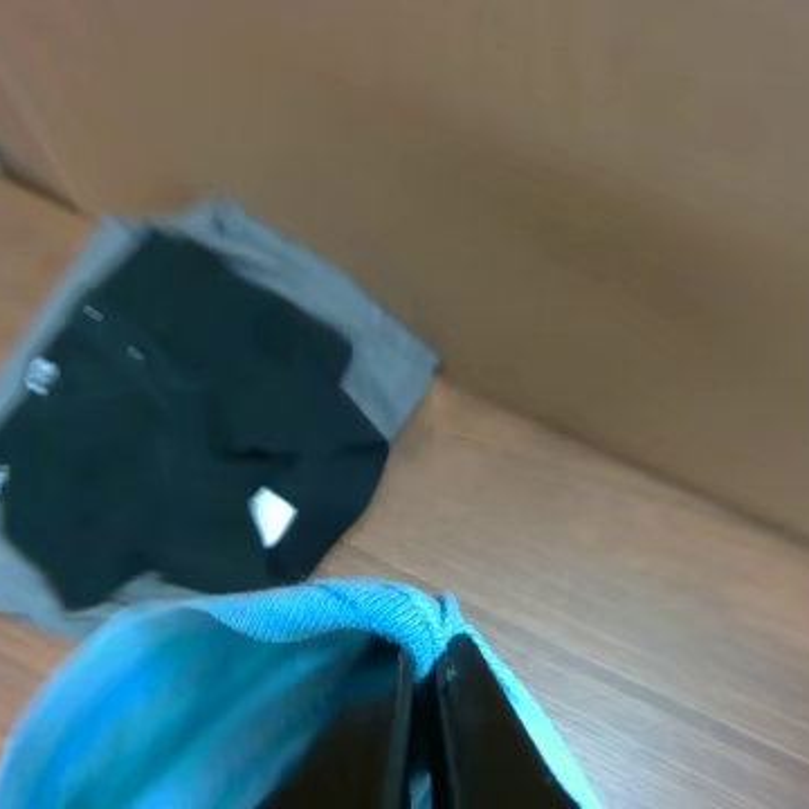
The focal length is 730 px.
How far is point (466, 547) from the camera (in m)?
0.552
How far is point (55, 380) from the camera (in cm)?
46.3
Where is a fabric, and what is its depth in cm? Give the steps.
Position in the image: (187, 407)
Edge pixels: (71, 608), (292, 305)
Apparent span = sqrt((292 - 71)^2 + (608 - 305)^2) = 375 px
Physical span ≈ 24.2 cm
Distance = focal length * physical span / apparent span = 730 * 24.2 / 375 = 47.1 cm
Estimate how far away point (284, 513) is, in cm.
45.6
